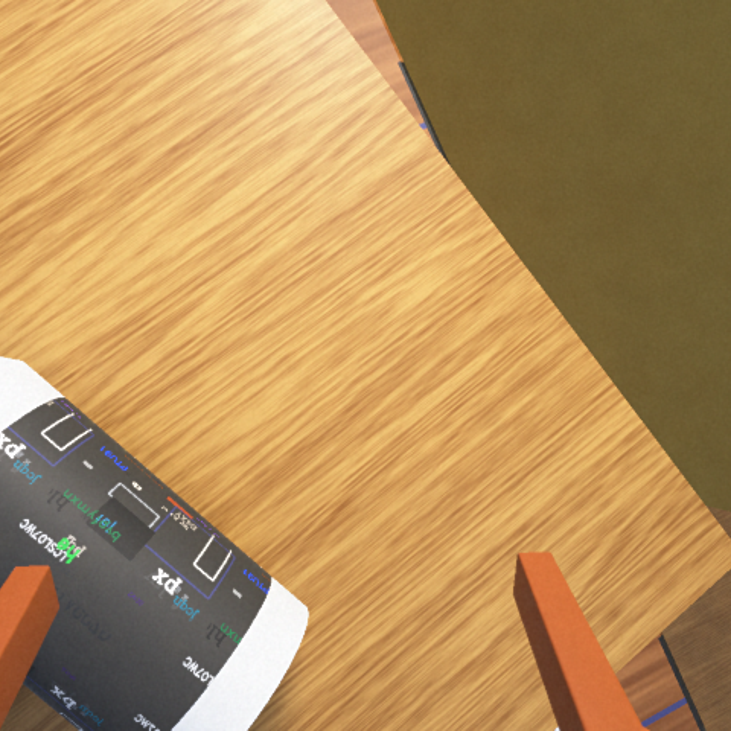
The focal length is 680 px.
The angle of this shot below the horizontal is 81 deg.
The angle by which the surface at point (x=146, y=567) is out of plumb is 55 deg.
